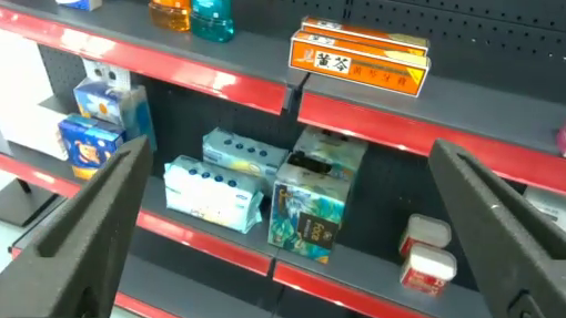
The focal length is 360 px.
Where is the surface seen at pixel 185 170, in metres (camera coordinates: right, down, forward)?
(-0.203, 0.023, 0.755)

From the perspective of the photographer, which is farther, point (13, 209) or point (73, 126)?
point (13, 209)

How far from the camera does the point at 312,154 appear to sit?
0.72m

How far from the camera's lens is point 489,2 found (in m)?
0.61

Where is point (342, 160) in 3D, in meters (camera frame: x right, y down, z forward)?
(0.115, 0.002, 0.714)

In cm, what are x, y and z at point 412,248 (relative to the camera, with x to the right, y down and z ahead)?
(24.9, 17.3, 70.9)

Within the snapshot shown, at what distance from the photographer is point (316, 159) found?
2.337ft

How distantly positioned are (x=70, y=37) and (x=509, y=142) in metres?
0.64

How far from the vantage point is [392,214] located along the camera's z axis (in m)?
0.87

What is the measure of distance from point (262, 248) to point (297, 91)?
14.94 inches

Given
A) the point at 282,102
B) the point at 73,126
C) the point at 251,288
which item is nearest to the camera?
the point at 282,102

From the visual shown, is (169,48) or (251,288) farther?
(251,288)

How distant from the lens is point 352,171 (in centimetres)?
68.9

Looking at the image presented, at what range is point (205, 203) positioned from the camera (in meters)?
0.75

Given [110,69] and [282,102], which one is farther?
[110,69]

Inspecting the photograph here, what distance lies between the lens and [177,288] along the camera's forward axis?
1.00 meters

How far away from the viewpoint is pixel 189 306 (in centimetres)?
97.2

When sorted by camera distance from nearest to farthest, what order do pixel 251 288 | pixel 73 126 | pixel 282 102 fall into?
pixel 282 102 < pixel 73 126 < pixel 251 288

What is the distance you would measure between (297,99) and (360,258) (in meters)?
0.42

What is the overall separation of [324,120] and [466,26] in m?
0.35

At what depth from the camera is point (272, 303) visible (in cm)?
102.0

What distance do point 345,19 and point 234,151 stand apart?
36.3cm

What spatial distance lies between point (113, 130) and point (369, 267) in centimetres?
60.3
